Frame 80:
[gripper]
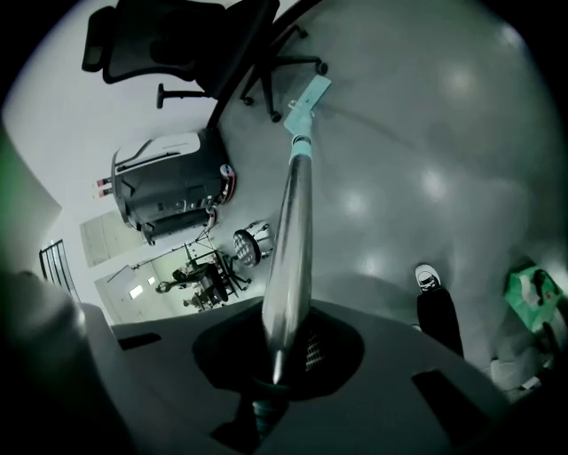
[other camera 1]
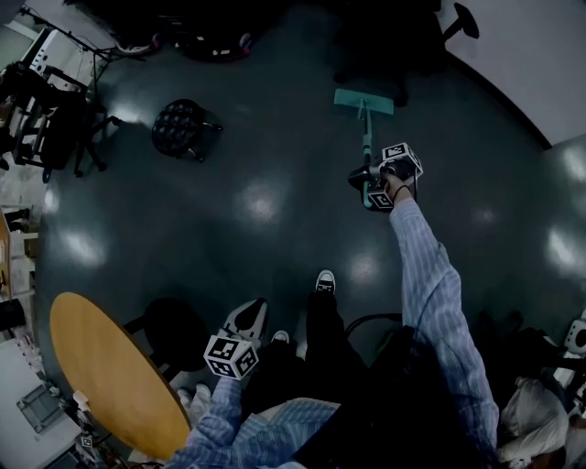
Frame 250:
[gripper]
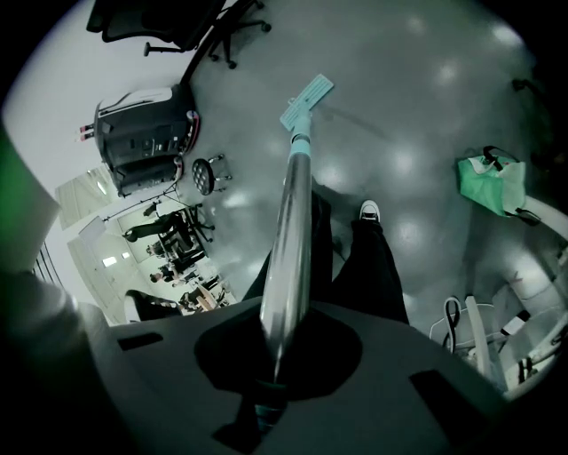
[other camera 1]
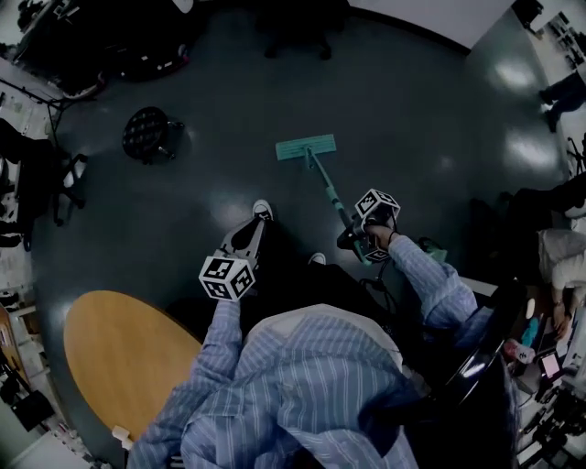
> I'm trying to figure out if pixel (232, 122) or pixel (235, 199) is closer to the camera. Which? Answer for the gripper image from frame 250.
Pixel (232, 122).
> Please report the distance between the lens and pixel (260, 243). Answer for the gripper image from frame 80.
4.2 feet.
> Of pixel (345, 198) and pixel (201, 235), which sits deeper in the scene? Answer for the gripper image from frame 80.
Pixel (201, 235).
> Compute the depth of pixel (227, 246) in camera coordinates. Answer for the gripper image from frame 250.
5.9 feet.
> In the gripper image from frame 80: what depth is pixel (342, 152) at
1.9 feet.
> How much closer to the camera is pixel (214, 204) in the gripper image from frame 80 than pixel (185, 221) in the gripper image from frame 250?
1.1 feet.
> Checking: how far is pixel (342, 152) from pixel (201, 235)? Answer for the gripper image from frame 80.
7.5 feet.
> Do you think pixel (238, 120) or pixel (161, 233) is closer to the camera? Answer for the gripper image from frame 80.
Pixel (238, 120).
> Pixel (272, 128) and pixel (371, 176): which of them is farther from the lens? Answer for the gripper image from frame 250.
Pixel (272, 128).
